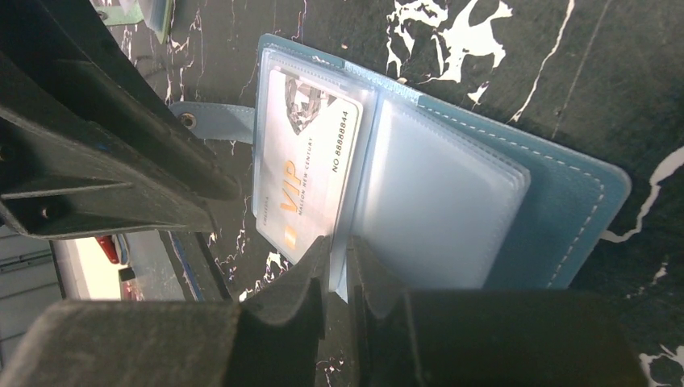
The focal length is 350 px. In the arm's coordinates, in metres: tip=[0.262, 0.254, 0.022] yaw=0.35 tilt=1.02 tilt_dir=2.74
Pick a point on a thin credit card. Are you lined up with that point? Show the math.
Thin credit card: at (312, 116)
Where the gripper would land, going straight down: (338, 241)
Gap right in the picture ≈ -0.010 m
Gap up in the picture ≈ 0.052 m
Picture right, in the arm's axes = (cos(yaw), sin(yaw)) = (cos(0.35), sin(0.35)) = (0.939, 0.343)
Picture up, in the arm's axes = (-sin(yaw), cos(yaw)) = (-0.343, 0.939)
Move = gap right × picture right + gap up × picture up = -0.010 × (0.939, 0.343) + 0.052 × (-0.343, 0.939) = (-0.027, 0.045) m
New position = tip + move = (0.262, 0.254) + (-0.027, 0.045) = (0.235, 0.299) m
Length of the move = √((-0.027)² + 0.045²) = 0.052 m
Lined up (within 0.02 m)? 0.052 ≥ 0.02, so no
